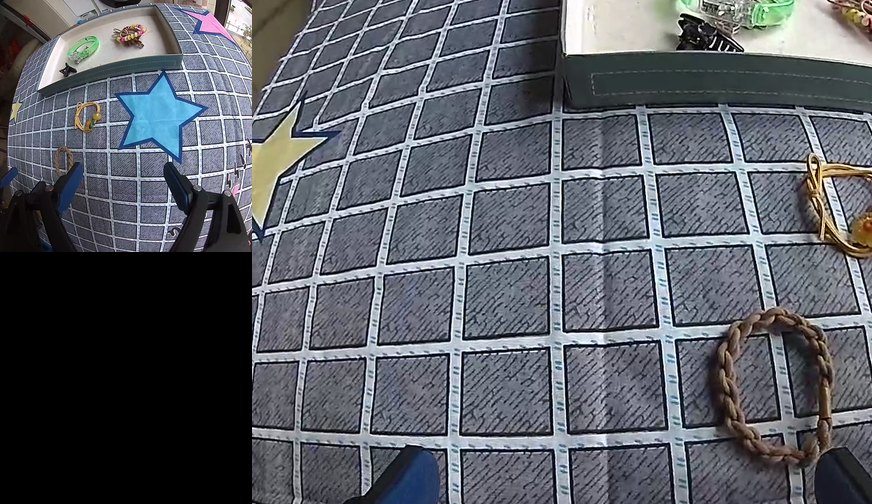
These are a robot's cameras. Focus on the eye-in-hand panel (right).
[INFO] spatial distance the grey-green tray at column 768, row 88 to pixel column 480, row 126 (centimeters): 15.1
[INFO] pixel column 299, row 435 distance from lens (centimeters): 17.5
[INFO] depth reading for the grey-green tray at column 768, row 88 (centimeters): 20.5
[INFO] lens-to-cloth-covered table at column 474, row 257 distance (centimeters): 20.0
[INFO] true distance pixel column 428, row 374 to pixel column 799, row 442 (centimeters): 14.9
